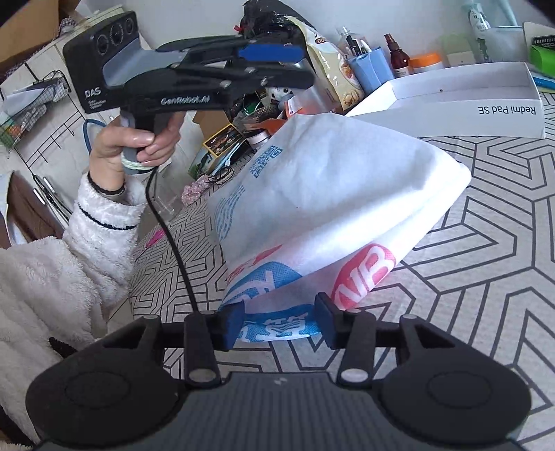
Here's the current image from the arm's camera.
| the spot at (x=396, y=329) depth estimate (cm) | 8.2 |
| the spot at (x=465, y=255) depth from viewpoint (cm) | 13.4 |
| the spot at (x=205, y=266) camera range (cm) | 32.2 |
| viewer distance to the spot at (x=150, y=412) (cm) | 3.9 |
